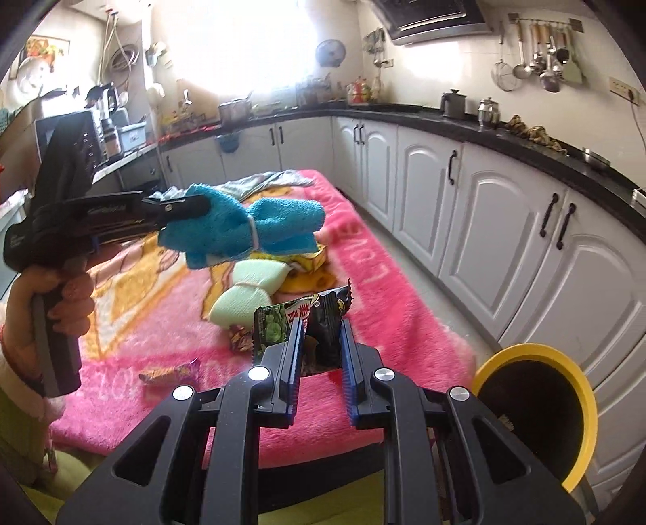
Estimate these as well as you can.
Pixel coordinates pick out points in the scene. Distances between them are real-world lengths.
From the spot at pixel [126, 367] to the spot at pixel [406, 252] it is 132.6cm.
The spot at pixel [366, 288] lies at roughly 34.5cm from the camera.
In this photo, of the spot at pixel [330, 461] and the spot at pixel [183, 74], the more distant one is the spot at pixel [183, 74].
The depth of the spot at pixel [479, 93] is 89.3cm.
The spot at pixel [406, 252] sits 131.9cm from the camera.
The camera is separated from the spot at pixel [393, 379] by 7.6cm.
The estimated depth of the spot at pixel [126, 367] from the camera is 24.2cm.
